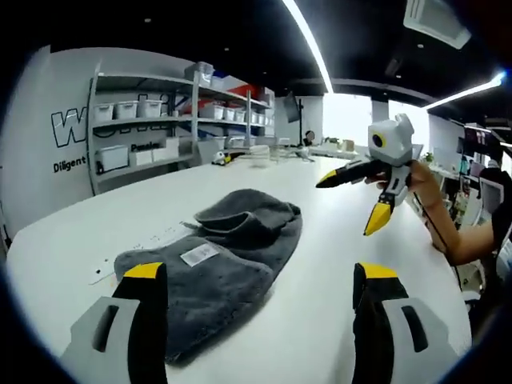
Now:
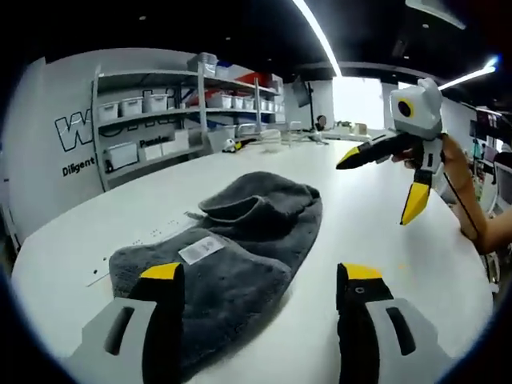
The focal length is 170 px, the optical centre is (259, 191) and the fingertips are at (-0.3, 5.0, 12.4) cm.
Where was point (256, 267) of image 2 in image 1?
[247, 268]
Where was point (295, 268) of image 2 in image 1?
[276, 272]
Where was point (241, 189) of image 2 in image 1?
[232, 204]
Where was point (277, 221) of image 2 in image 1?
[263, 234]
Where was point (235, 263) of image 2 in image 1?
[229, 266]
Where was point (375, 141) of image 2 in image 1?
[351, 165]
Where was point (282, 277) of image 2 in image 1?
[266, 276]
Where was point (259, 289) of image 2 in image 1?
[250, 284]
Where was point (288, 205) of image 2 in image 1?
[273, 220]
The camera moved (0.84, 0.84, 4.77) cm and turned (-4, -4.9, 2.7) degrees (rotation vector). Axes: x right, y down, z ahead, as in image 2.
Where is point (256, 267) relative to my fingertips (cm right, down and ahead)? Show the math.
Match in image 1: (247, 268)
Lens distortion: too large to triangulate
Estimated depth ≈ 15.5 cm
Right of the camera ≈ -0.3 cm
Down from the camera ≈ 7.4 cm
From the fingertips = (right, down, depth) − fingertips = (-0.3, 7.4, 15.5) − (-0.3, 5.0, 12.4) = (0.0, 2.4, 3.1) cm
Would the fingertips close on that exact spot? no
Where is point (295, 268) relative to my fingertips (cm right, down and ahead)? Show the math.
Match in image 1: (276, 272)
Lens distortion: too large to triangulate
Estimated depth ≈ 17.7 cm
Right of the camera ≈ 4.1 cm
Down from the camera ≈ 8.7 cm
From the fingertips = (right, down, depth) − fingertips = (4.1, 8.7, 17.7) − (-0.3, 5.0, 12.4) = (4.4, 3.7, 5.3) cm
Would the fingertips close on that exact spot? no
